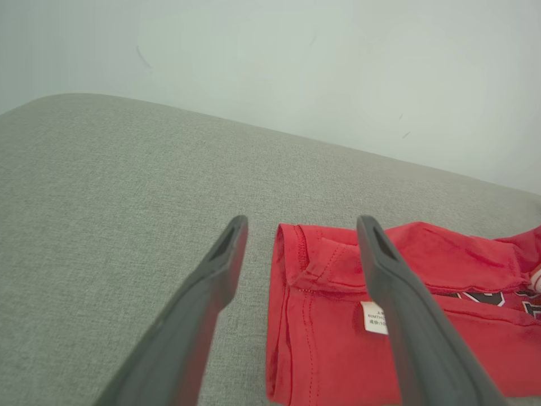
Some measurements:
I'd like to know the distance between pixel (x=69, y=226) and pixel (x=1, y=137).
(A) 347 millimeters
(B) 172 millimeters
B
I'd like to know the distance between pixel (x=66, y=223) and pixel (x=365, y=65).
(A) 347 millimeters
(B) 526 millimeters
B
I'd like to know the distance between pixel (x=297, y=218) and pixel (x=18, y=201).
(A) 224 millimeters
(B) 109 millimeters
A
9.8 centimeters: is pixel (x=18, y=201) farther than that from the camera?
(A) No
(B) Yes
B
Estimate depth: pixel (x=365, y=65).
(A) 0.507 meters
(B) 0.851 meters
A
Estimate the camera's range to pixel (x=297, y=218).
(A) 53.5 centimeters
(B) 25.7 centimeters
B
